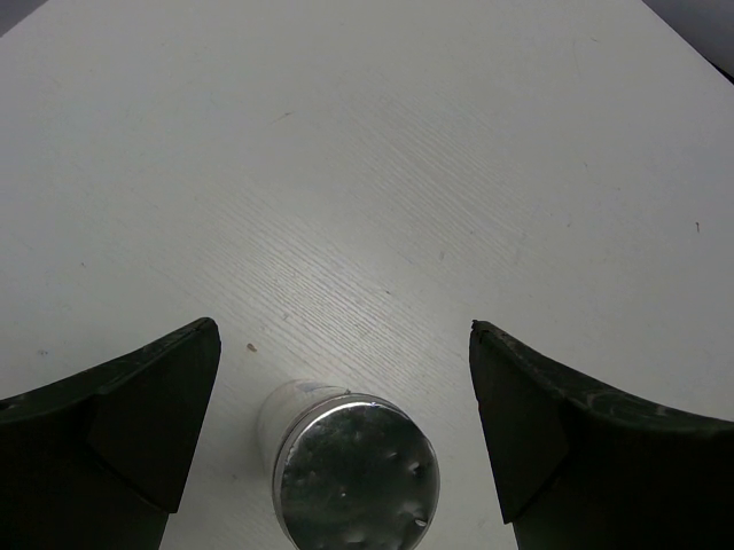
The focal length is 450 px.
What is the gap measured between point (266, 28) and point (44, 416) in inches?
13.38

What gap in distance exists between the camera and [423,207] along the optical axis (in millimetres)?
342

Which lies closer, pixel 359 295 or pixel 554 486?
pixel 554 486

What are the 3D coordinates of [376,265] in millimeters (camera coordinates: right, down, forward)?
(13, -10, 324)

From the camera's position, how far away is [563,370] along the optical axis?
9.9 cm

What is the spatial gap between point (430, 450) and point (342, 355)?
6.00 inches

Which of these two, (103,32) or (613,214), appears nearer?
(103,32)

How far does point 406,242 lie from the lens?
0.333 meters

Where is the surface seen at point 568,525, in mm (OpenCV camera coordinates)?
(37, 44, 79)

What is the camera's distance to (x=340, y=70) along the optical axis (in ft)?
1.130

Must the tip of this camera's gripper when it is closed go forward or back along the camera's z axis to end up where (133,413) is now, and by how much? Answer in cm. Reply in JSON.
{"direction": "back", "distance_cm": 5.6}

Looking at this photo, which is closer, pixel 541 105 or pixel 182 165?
pixel 182 165

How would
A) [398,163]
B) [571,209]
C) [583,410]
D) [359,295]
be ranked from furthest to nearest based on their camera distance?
[571,209], [398,163], [359,295], [583,410]

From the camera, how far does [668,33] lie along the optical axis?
0.444 meters

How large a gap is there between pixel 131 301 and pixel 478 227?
0.827ft

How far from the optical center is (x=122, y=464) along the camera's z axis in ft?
0.294

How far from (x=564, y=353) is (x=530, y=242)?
3.60 inches

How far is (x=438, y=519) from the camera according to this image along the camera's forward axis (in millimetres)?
304

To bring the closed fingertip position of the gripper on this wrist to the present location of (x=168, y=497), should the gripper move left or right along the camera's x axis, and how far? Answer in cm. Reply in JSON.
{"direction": "left", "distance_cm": 4.2}

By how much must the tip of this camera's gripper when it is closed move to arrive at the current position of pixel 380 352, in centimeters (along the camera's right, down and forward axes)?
(2.1, 3.4, 16.4)

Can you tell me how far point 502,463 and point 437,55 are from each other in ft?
1.137

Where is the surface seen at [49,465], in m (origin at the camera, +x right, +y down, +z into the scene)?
(-0.048, 0.029, 0.069)

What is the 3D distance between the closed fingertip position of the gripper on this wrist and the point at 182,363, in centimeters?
5.1

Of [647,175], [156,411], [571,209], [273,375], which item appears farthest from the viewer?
[647,175]

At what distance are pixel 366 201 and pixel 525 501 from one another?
0.258 metres

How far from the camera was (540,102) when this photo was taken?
0.388 m

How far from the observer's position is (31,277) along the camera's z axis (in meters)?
0.268
